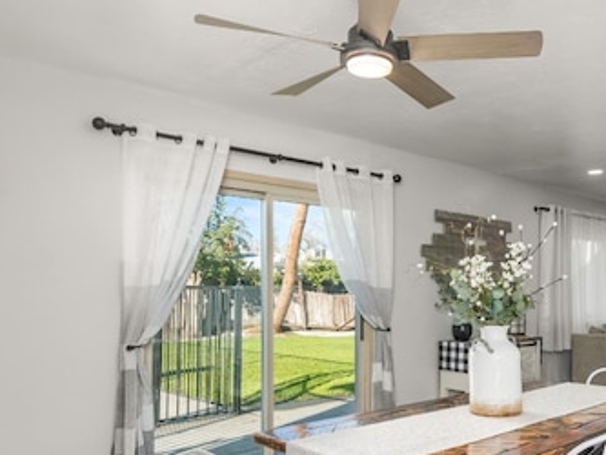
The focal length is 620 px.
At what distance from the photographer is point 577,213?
24.1ft

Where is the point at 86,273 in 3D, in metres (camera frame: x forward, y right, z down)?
(3.76, -1.22, 0.28)

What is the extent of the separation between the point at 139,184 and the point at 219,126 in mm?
713

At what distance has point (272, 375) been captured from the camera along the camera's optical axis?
4.51 metres

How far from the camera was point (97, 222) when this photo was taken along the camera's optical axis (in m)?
3.82

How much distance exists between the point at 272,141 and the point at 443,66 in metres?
1.54

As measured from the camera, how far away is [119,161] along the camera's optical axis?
3922 mm

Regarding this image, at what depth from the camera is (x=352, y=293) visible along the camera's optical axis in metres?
4.90

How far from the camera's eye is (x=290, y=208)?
15.5ft

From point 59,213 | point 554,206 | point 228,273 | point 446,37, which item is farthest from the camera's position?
point 554,206

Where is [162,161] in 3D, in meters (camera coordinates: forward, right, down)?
(4.03, -0.84, -0.39)

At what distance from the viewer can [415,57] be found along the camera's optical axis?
2313 millimetres

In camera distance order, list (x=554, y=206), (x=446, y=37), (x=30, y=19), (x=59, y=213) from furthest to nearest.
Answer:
(x=554, y=206) → (x=59, y=213) → (x=30, y=19) → (x=446, y=37)

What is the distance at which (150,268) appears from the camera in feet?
12.8

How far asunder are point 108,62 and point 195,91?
0.58 m

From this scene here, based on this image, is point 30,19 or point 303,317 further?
point 303,317

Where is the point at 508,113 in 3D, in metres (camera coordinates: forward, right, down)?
(4.21, 1.43, -0.78)

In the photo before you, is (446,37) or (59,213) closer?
(446,37)

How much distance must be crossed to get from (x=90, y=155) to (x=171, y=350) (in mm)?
1283

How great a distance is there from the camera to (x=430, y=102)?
2.68 m

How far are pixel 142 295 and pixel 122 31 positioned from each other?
1496 millimetres

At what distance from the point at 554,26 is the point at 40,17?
233cm

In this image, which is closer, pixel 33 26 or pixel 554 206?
pixel 33 26
